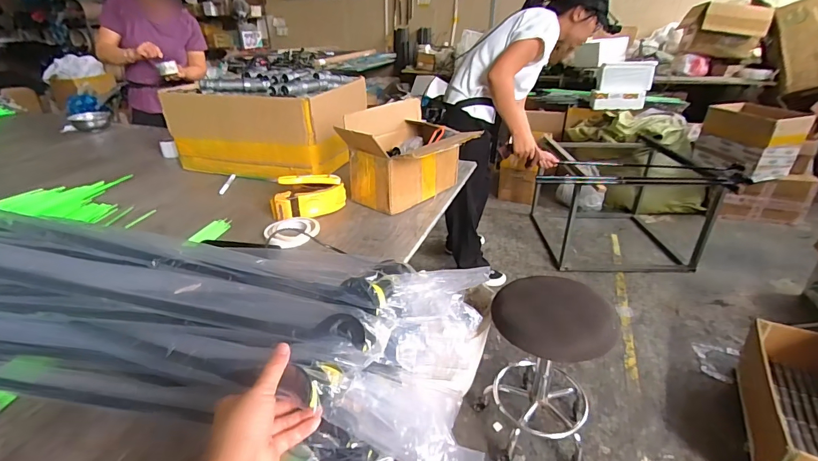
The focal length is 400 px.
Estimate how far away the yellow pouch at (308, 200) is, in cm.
93.4
